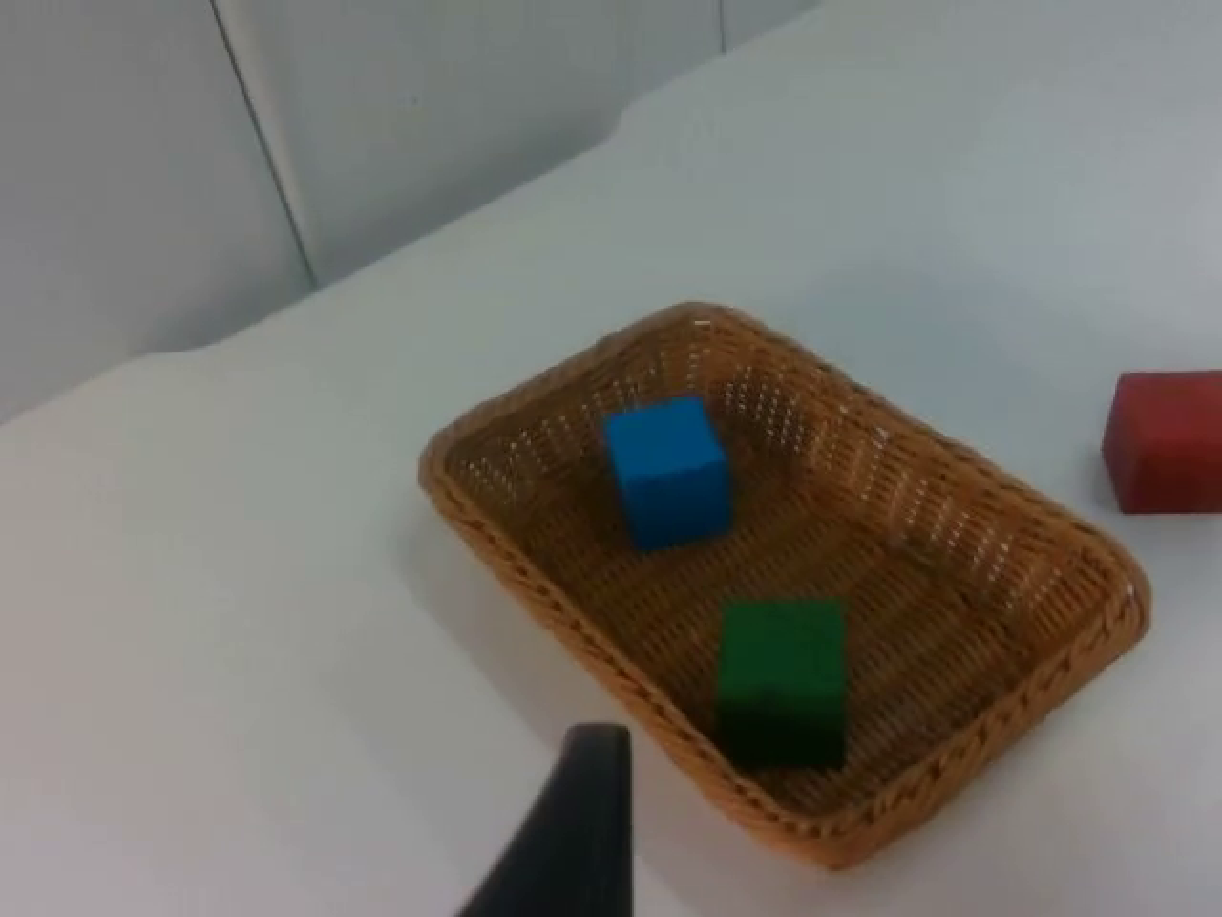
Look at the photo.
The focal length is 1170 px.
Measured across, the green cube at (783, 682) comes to five centimetres.
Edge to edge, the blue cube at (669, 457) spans five centimetres.
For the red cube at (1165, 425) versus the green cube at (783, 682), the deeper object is the red cube.
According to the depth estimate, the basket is fifty-two centimetres from the camera.
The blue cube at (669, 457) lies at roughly fifty-five centimetres from the camera.
